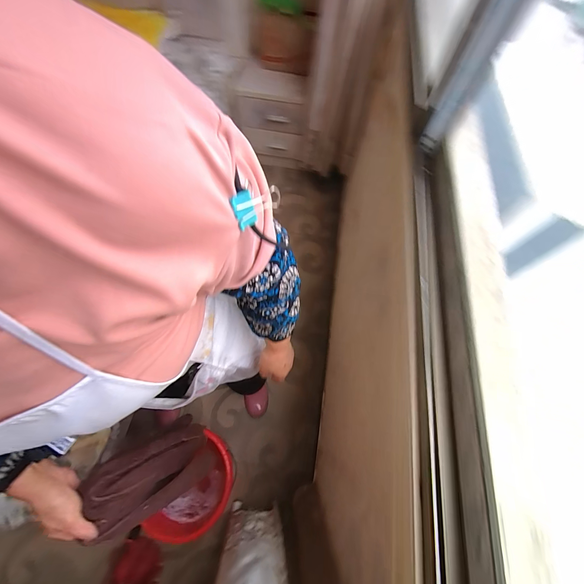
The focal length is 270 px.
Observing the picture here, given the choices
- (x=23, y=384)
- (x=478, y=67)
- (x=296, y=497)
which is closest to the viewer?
(x=23, y=384)

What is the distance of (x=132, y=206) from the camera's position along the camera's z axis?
128 millimetres

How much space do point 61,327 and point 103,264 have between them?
0.06m

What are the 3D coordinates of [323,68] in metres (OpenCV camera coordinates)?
(0.156, -1.123, 1.368)

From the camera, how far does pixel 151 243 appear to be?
0.492 feet

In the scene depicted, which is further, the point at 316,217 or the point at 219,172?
the point at 316,217

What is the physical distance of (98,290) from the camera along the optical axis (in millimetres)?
153

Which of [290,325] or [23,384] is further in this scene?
[290,325]

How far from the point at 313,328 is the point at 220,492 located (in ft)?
2.45

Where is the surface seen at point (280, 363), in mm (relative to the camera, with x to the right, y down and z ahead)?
(-25, 148, 566)

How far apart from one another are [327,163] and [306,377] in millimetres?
1120

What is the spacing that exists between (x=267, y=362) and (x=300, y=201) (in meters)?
1.37

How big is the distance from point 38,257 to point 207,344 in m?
0.34

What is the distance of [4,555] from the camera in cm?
99.3

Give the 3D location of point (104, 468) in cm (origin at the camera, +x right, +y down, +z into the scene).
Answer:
(-34.6, 32.6, 50.2)

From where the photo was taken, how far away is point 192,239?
16.7cm

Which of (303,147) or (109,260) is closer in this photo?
(109,260)

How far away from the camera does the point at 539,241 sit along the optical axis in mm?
668

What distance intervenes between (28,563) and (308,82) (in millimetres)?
2395

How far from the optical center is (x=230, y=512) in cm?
102.2

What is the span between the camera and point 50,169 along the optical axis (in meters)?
0.11

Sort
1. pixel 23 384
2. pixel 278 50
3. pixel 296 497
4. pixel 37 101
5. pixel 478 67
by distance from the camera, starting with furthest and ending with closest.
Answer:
pixel 278 50, pixel 296 497, pixel 478 67, pixel 23 384, pixel 37 101

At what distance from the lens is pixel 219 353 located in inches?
20.04
